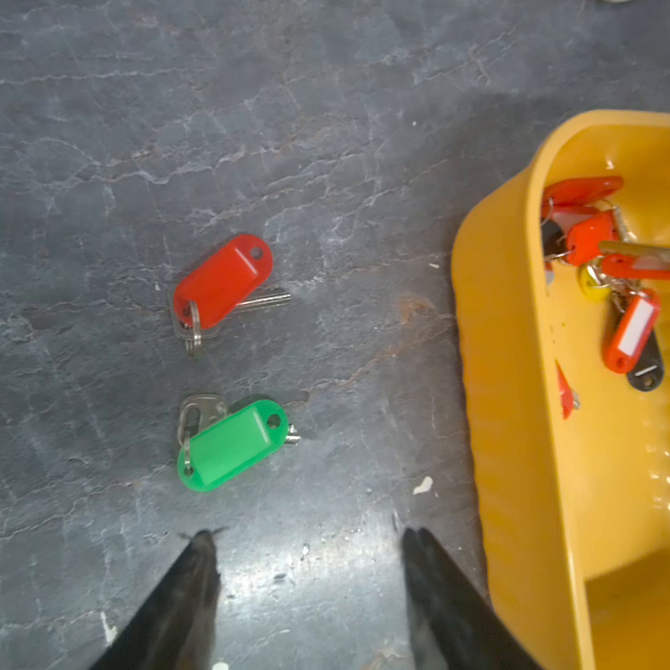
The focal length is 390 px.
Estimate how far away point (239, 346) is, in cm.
17.4
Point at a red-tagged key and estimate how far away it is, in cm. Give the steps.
Pixel: (219, 284)
Endpoints: (180, 319), (265, 243)
Apparent span = √((265 − 180)² + (319 − 243)²) = 114 px
True span ≈ 4.9 cm
Depth = focal length × true span / apparent span = 390 × 4.9 / 114 = 16.8 cm
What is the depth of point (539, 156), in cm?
14.4
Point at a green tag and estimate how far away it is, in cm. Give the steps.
Pixel: (246, 436)
Endpoints: (217, 421), (246, 469)
Apparent span = √((246 − 217)² + (469 − 421)²) = 56 px
True span ≈ 2.3 cm
Depth = focal length × true span / apparent span = 390 × 2.3 / 56 = 16.0 cm
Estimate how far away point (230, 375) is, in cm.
17.1
